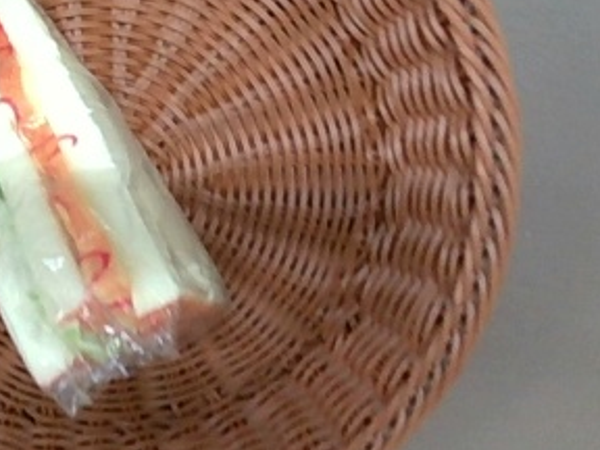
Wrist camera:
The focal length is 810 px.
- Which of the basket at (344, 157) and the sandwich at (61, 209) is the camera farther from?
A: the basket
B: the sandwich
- A: the basket
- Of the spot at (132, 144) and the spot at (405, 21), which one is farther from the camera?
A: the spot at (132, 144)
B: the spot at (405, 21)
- B: the spot at (405, 21)
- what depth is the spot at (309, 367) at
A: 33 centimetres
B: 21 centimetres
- A: 33 centimetres
